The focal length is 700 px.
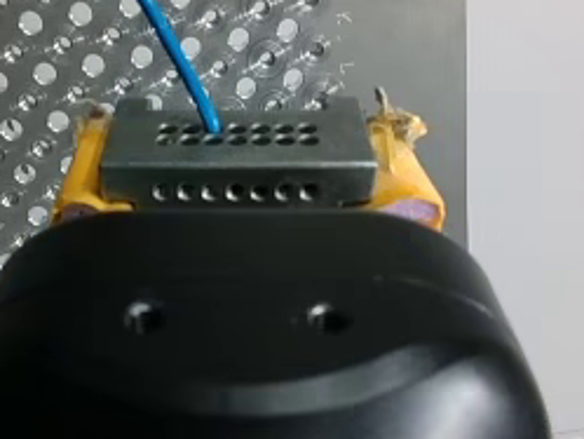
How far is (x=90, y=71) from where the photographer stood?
0.283 m

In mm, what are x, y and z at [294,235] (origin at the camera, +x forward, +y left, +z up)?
(90, 0, -2)

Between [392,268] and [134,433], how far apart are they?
0.122 ft

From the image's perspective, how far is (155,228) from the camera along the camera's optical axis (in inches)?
3.52

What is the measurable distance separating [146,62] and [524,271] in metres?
0.393

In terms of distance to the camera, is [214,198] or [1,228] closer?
[214,198]

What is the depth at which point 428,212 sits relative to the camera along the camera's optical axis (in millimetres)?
133

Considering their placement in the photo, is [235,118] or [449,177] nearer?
[235,118]

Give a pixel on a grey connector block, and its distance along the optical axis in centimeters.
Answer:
(233, 165), 12.1 centimeters

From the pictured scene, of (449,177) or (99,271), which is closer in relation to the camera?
(99,271)

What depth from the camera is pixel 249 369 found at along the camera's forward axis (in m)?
0.071

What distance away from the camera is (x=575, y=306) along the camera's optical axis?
61.3cm

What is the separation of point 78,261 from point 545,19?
429 millimetres

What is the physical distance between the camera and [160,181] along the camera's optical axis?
0.398 ft

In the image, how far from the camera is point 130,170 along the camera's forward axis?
0.119m

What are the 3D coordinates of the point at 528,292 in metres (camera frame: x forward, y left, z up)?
(0.592, -0.189, -0.059)

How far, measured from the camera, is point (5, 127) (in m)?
0.287

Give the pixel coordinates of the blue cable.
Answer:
(170, 38)

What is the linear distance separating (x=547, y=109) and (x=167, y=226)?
17.84 inches
